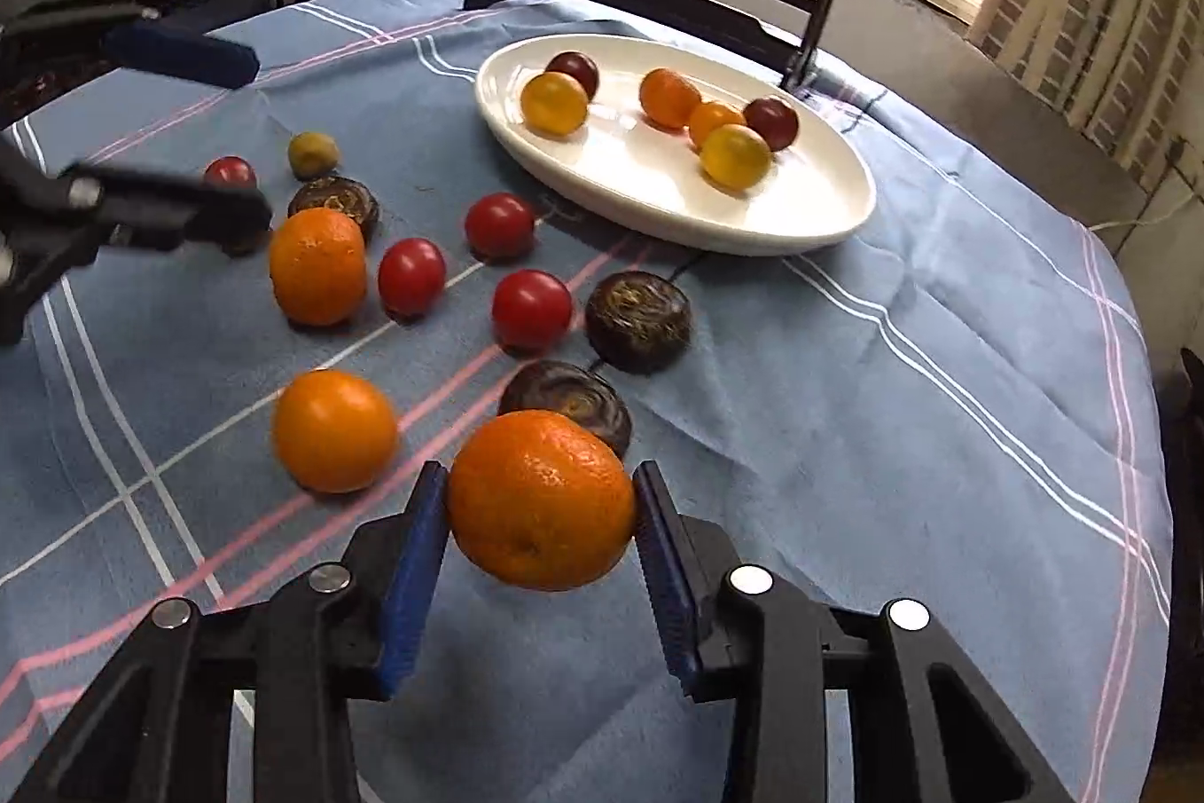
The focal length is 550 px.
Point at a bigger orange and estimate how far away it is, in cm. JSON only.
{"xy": [541, 508], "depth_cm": 10.5}
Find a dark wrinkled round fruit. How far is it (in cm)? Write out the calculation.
Location: (635, 316)
Endpoints: (585, 322), (691, 322)
Span in the image = 691 - 585 = 106 px
Real span ≈ 4.1 cm
Depth = focal length × real span / span in the image = 550 × 4.1 / 106 = 21.3 cm
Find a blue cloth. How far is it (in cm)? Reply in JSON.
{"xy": [920, 408], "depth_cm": 21.5}
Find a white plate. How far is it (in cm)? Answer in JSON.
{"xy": [635, 172], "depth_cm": 29.8}
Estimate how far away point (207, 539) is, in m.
0.140
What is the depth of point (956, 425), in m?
0.210
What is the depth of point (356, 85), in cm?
34.4
